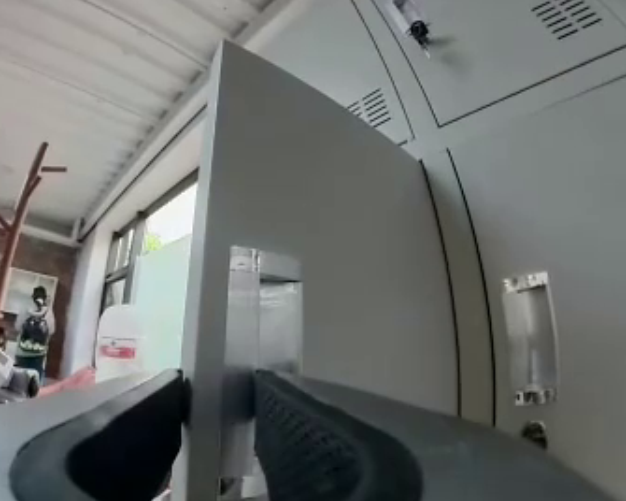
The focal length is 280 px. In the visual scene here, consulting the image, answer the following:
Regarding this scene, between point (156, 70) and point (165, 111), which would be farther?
point (165, 111)

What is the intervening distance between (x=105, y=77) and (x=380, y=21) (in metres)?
2.04

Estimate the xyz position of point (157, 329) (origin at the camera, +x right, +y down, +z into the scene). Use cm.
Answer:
(-126.9, 70.6, 209.5)

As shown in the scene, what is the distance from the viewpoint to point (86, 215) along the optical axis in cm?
316.1

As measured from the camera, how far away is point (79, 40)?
1.09m

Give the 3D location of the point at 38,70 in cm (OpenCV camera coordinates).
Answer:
(-183.4, -131.7, 112.1)

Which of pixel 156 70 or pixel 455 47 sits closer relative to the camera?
pixel 455 47

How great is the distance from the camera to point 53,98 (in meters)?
1.38

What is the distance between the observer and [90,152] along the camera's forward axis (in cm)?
206.2

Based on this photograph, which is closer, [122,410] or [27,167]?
[122,410]

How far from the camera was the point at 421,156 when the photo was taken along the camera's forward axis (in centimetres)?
32.2

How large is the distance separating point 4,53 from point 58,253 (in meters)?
3.27

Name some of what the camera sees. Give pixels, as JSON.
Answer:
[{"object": "door", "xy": [313, 298]}, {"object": "latch plate", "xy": [241, 372]}]

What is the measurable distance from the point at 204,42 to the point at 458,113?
180.3cm

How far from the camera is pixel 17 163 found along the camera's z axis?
1857mm

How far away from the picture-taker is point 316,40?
0.48 m

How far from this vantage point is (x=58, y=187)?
7.989 ft

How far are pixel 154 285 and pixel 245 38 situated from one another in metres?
2.13
